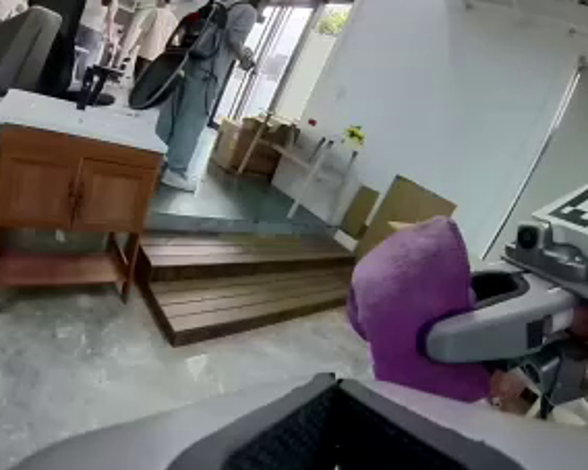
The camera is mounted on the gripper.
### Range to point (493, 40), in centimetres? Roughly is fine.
Looks like 213 cm.

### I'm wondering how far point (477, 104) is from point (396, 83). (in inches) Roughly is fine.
About 34 in apart.

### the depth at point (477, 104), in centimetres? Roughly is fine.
Depth: 228 cm.

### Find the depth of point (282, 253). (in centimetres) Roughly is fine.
It's roughly 229 cm from the lens.

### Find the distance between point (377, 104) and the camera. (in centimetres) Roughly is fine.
Roughly 294 cm from the viewpoint.

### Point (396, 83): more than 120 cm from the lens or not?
yep

